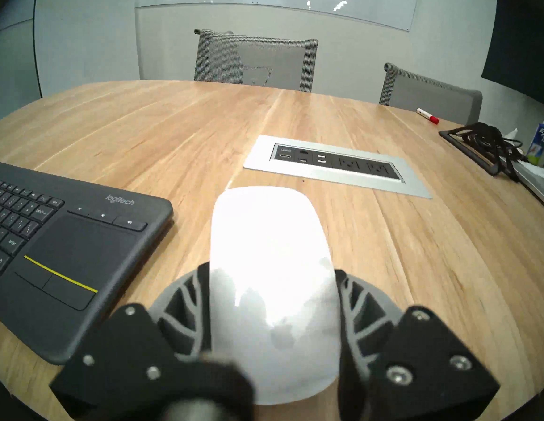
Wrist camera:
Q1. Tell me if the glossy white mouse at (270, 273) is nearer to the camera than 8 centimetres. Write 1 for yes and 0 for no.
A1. 0

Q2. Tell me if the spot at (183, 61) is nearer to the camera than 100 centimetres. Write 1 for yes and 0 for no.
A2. 0

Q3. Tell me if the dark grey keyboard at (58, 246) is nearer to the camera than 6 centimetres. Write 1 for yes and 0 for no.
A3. 0

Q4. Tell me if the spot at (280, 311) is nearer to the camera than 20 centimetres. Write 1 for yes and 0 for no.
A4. 1

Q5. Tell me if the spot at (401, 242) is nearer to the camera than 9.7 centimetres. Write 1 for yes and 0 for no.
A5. 0

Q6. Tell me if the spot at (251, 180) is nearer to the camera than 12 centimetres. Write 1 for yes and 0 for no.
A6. 0

